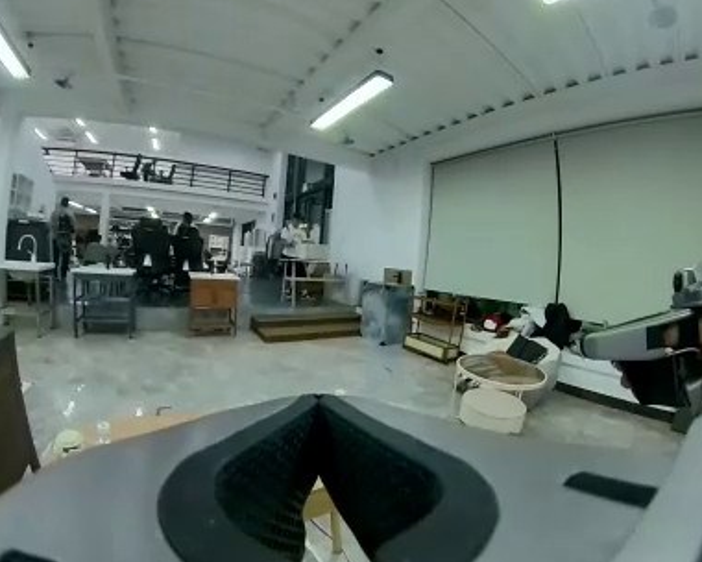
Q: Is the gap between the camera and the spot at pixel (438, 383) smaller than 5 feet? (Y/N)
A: N
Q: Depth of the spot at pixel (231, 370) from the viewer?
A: 8 feet
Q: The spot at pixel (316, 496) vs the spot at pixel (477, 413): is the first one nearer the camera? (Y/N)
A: Y
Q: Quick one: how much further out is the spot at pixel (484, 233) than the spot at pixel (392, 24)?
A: 6 feet
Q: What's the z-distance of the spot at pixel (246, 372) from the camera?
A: 8 feet
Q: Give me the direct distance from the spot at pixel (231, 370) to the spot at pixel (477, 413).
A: 7 feet
